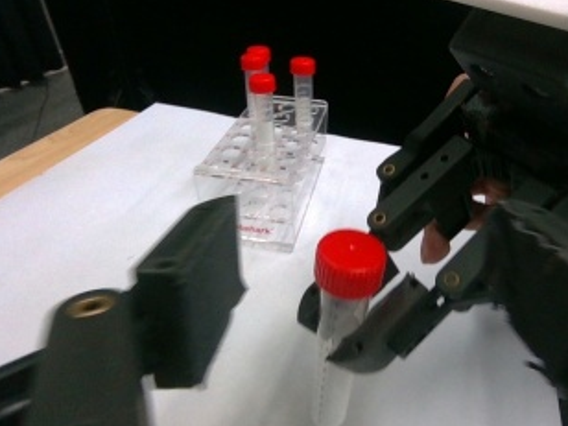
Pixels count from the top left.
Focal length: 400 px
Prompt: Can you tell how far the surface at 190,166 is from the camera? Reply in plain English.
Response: The camera is separated from the surface at 190,166 by 18.1 inches.

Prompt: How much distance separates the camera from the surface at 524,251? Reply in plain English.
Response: Relative to the camera, the surface at 524,251 sits at a depth of 2.9 inches.

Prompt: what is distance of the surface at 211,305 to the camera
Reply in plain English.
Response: The distance from the camera to the surface at 211,305 is 3.3 inches.

